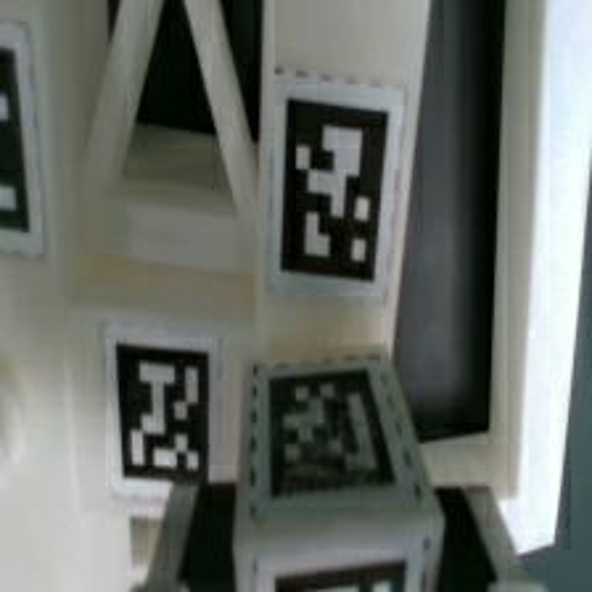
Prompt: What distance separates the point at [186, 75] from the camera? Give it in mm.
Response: Roughly 171 millimeters.

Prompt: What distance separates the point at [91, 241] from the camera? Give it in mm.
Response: Roughly 107 millimeters.

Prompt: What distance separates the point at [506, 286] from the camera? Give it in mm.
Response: Roughly 182 millimeters.

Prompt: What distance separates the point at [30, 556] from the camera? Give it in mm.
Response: Roughly 115 millimeters.

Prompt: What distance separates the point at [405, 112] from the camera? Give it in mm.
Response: Roughly 89 millimeters.

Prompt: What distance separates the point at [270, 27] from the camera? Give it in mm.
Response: Roughly 85 millimeters.

